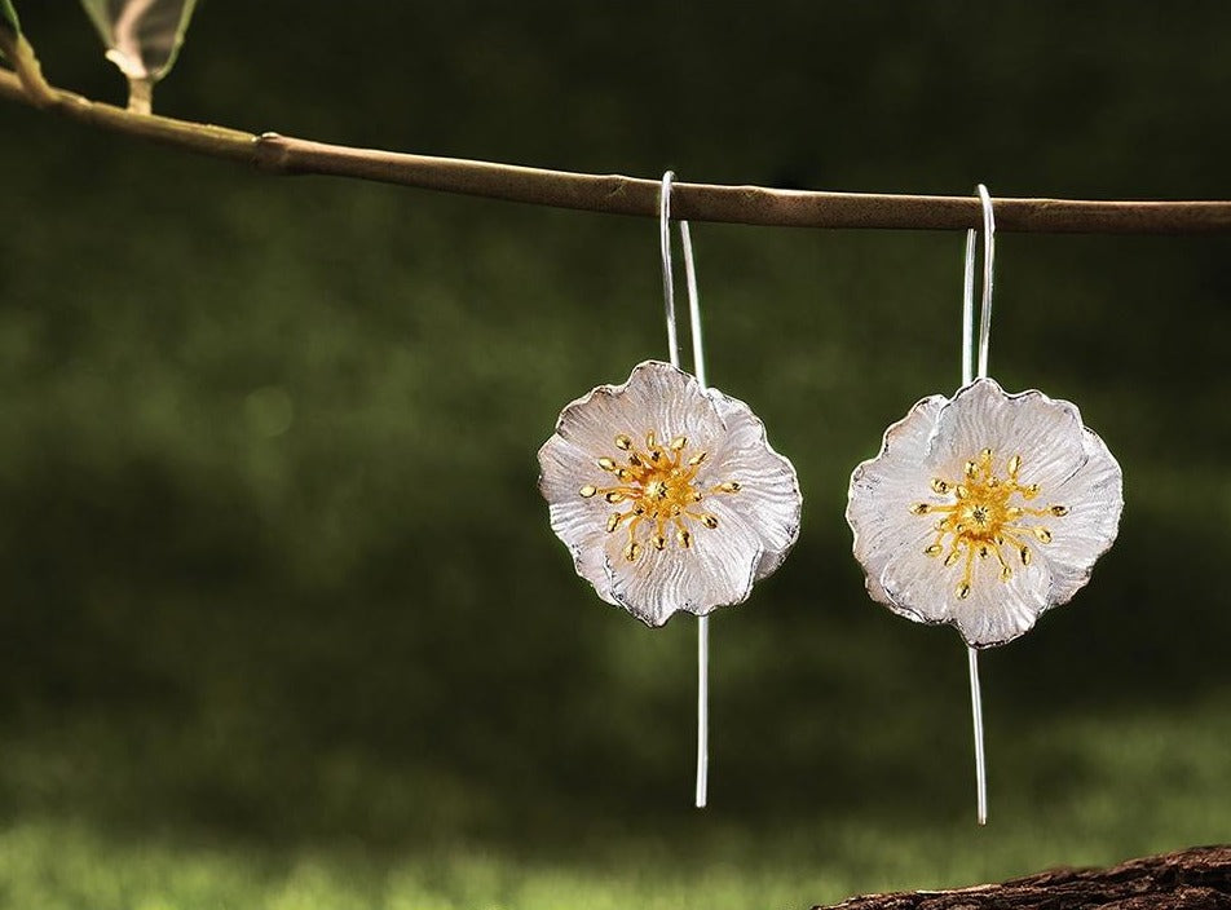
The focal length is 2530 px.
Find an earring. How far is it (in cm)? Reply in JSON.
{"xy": [982, 504], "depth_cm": 16.6}
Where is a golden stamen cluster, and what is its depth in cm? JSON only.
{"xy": [656, 491], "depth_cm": 16.7}
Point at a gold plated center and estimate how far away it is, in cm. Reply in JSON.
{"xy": [987, 518], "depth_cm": 16.6}
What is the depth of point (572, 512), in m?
0.167
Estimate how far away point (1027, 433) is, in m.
0.164
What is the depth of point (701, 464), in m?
0.165
